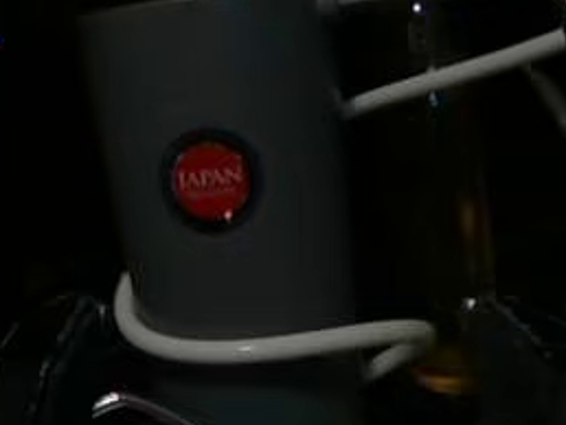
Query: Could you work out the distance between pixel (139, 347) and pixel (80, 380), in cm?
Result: roughly 34.9 centimetres
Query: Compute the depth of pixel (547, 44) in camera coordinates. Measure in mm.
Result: Around 450 millimetres.
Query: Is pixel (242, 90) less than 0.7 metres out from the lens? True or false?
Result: true
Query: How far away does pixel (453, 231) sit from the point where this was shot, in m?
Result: The depth is 0.503 metres.
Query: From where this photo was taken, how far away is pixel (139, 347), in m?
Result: I'd estimate 0.431 metres.
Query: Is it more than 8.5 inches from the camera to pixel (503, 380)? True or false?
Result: false
